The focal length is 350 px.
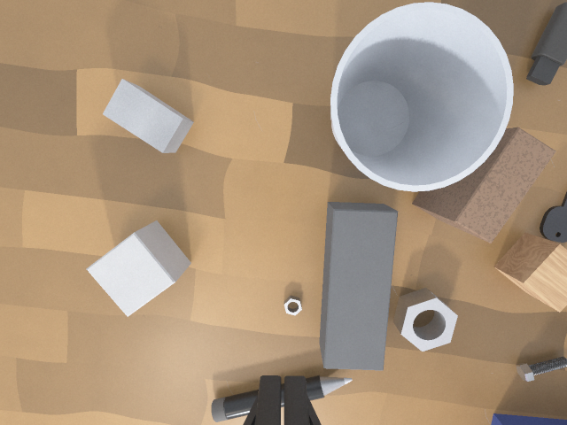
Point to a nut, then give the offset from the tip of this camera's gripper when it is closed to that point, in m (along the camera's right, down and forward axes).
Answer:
(294, 310), offset (0.009, 0.013, 0.151)

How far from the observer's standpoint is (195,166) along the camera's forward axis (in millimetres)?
267

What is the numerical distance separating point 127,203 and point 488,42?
9.89 inches

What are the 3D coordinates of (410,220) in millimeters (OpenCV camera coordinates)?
(98, 7, 273)

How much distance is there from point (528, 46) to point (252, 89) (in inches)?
7.85

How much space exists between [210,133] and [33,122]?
0.13 meters

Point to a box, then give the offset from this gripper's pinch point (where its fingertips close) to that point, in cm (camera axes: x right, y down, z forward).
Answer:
(490, 187), offset (11.6, -7.9, 6.6)

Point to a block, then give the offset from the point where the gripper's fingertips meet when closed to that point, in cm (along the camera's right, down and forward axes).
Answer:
(356, 284), offset (5.1, -1.5, 11.3)

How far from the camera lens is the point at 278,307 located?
28.6 centimetres

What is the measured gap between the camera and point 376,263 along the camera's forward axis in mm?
242

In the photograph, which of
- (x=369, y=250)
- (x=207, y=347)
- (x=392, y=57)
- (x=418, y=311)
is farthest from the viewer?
(x=207, y=347)

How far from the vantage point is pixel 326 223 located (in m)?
0.27

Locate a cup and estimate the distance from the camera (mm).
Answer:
(422, 96), 233 mm

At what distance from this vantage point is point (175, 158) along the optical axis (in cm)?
26.6

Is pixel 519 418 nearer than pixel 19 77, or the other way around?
pixel 19 77

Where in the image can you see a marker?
[246,398]

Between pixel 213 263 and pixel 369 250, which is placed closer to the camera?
pixel 369 250

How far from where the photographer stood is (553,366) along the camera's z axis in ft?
0.93

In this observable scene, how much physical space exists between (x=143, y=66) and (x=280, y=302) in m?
0.21

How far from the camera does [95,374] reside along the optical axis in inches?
11.70

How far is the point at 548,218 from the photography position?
0.882 ft

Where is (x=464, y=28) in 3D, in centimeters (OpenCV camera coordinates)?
(8.4, -8.5, 16.4)
